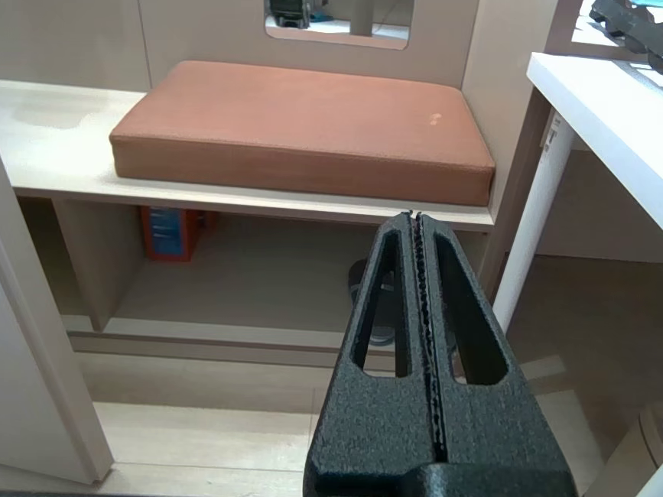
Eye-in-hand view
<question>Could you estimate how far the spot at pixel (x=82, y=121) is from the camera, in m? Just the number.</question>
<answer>1.129</answer>
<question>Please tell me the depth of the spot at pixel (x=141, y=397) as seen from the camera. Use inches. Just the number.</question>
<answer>41.7</answer>
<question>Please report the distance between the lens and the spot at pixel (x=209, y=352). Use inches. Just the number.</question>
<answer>45.3</answer>
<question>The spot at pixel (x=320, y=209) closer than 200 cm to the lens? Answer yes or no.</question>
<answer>Yes</answer>
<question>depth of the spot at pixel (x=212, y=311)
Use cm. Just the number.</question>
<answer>120.1</answer>
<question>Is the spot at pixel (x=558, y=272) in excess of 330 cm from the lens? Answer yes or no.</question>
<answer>No</answer>
